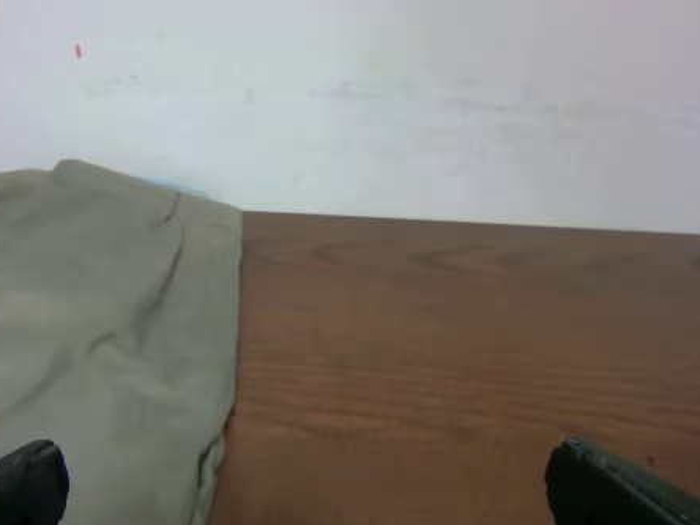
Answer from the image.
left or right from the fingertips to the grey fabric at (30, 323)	left
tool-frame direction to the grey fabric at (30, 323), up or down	down
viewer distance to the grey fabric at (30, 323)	12.4 inches
